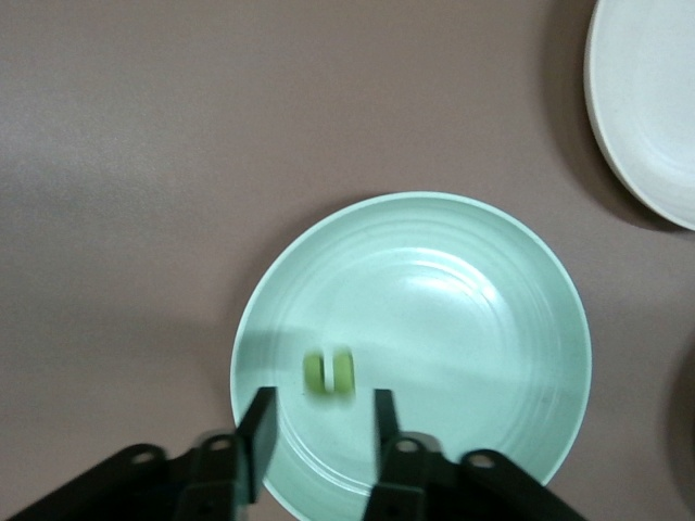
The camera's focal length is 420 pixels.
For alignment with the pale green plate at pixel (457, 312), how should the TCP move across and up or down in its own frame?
It's 0.07 m right and 0.03 m up in the gripper's frame.
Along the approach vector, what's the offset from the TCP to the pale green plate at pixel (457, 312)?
0.08 m along the approach axis.
